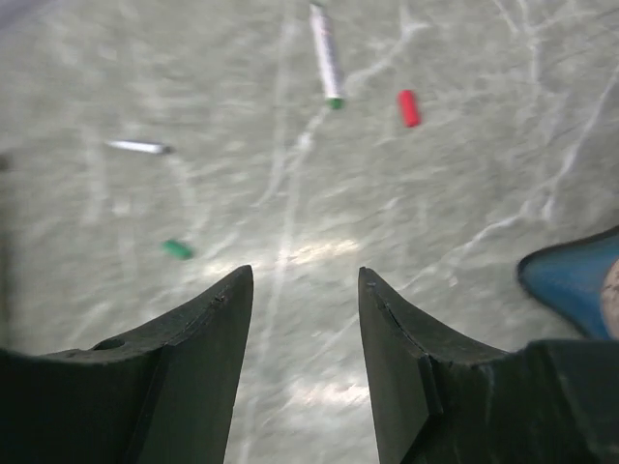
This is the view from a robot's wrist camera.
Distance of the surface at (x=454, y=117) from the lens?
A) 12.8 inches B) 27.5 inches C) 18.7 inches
A)

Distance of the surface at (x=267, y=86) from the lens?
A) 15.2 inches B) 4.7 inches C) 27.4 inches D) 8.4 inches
A)

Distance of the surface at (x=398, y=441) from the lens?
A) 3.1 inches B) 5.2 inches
A)

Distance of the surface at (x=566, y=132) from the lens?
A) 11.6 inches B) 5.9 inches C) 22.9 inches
A)

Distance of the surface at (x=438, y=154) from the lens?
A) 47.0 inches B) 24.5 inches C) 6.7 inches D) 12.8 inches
D)

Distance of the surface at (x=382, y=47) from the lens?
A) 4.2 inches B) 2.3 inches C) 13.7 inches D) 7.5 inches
C)

